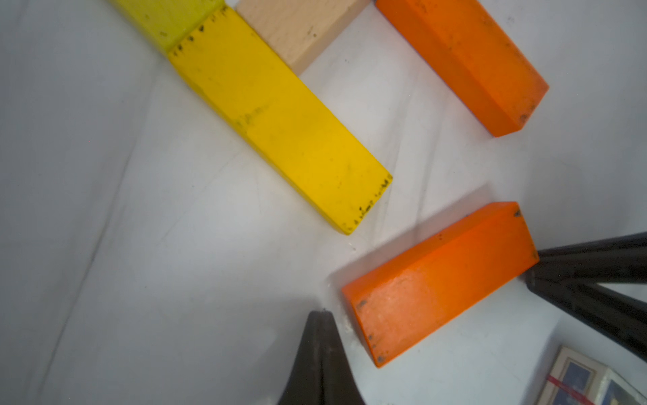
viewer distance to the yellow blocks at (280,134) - 8.3cm.
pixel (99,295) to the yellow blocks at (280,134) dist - 8.6cm.
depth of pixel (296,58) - 8.7cm.
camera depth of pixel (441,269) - 9.4cm.
